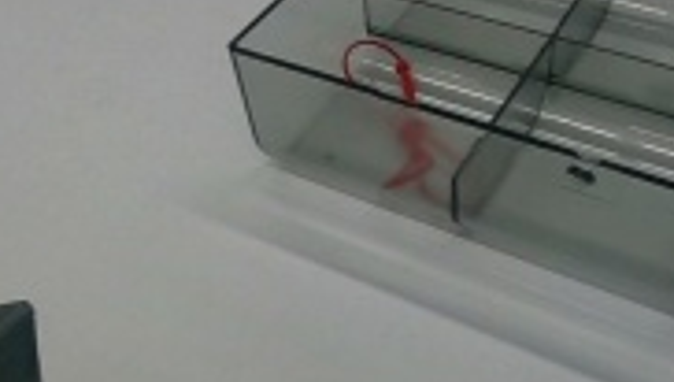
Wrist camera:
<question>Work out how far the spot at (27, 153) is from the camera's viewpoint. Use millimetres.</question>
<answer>Roughly 251 millimetres</answer>
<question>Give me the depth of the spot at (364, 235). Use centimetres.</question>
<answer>Roughly 21.4 centimetres</answer>
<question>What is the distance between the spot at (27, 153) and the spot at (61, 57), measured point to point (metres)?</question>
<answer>Roughly 0.048 metres</answer>
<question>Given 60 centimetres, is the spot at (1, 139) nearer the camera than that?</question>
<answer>Yes</answer>
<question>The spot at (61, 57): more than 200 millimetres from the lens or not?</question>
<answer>Yes</answer>
